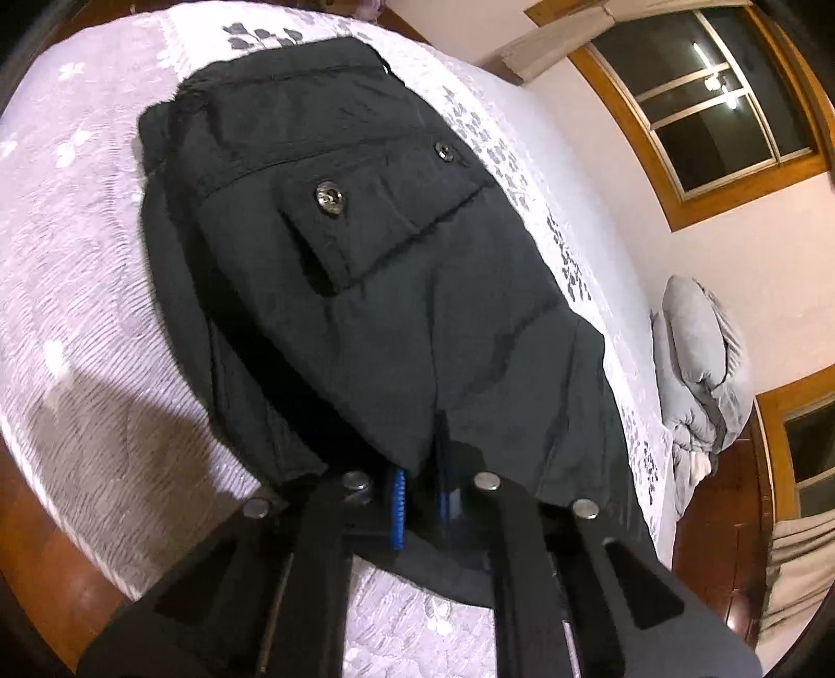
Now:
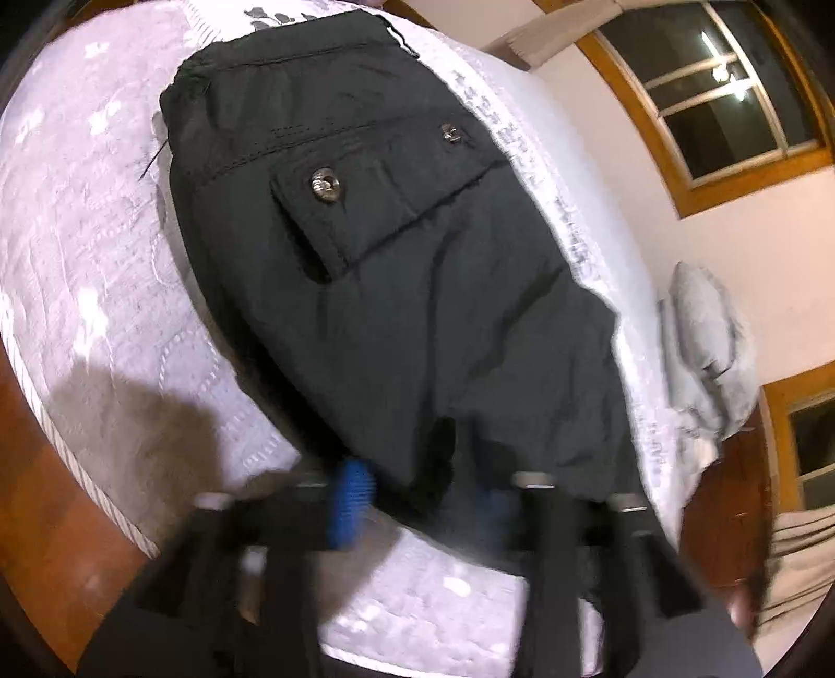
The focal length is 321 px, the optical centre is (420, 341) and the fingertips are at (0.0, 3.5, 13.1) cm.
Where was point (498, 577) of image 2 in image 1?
[480, 612]
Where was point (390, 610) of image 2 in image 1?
[369, 651]
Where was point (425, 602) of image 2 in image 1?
[405, 642]
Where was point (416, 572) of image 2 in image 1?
[394, 615]
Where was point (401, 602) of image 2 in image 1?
[380, 643]
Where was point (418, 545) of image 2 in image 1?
[396, 589]
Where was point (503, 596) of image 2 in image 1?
[487, 632]
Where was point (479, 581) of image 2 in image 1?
[461, 619]
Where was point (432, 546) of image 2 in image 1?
[410, 588]
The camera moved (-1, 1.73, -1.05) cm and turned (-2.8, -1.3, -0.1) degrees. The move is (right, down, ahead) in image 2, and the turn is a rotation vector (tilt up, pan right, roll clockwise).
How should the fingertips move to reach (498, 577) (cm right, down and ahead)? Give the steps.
In image 1: (480, 612)
Lens distortion: large, but it mostly cancels out here
With the camera's turn undone = (480, 612) rotated by (2.8, 1.3, 0.1) degrees = (485, 587)
Shift in x = 485 - 498 = -13 px
Pixels from centre = 485 - 420 = 65 px
Depth = (focal length * move right - pixels from centre * move ahead) / shift = (321 * (-1) - 65 * (-1.05)) / (-13) = (-321 - (-68.25)) / (-13) = -252.75 / (-13) = 19.4 cm
Right of the camera ~ 6.1 cm
Down from the camera ~ 18.3 cm
From the fingertips = (right, down, depth) - fingertips = (6.1, 18.3, 19.4) - (0.0, 3.5, 13.1) = (6.1, 14.8, 6.3) cm
Between the fingers? no
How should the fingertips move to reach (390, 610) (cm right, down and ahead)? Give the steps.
In image 1: (369, 651)
Lens distortion: too large to triangulate
Depth ~ 14.6 cm
Right of the camera ~ -1.9 cm
Down from the camera ~ 16.7 cm
From the fingertips = (right, down, depth) - fingertips = (-1.9, 16.7, 14.6) - (0.0, 3.5, 13.1) = (-1.9, 13.2, 1.5) cm
Between the fingers? no
